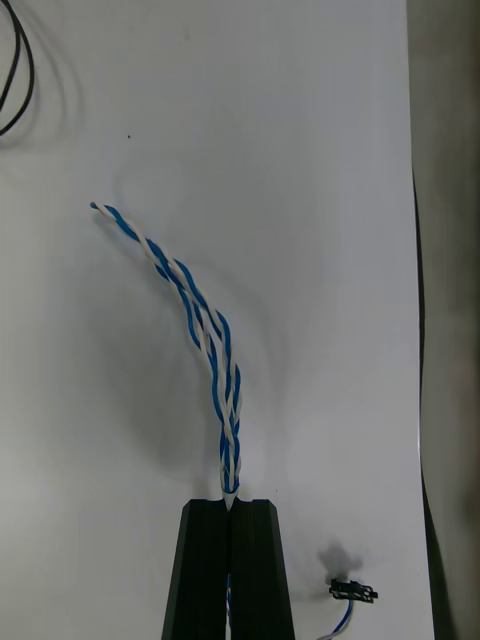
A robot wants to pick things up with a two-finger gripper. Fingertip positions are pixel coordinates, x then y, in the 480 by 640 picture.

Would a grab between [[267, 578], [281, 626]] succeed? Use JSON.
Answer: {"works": false, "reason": "misses"}

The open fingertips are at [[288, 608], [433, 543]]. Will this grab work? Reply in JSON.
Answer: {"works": false, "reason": "slips"}

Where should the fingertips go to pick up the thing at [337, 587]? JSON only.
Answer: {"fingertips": [[343, 550], [353, 608]]}

